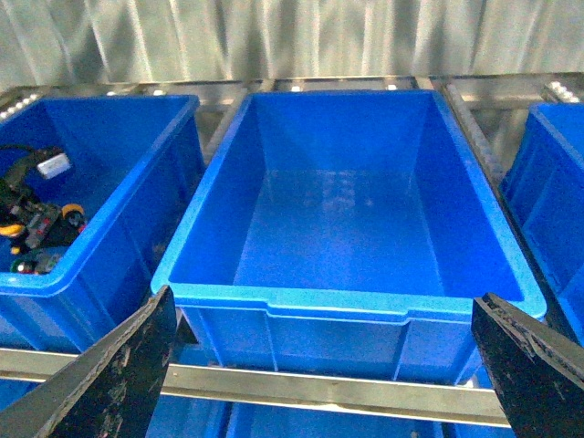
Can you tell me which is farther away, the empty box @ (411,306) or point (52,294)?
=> point (52,294)
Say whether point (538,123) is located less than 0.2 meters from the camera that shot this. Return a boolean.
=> false
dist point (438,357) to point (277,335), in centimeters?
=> ~16.5 centimeters
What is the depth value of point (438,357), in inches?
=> ~14.4 inches
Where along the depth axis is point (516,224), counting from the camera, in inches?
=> ~22.5 inches
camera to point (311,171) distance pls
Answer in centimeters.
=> ~79.5 centimeters
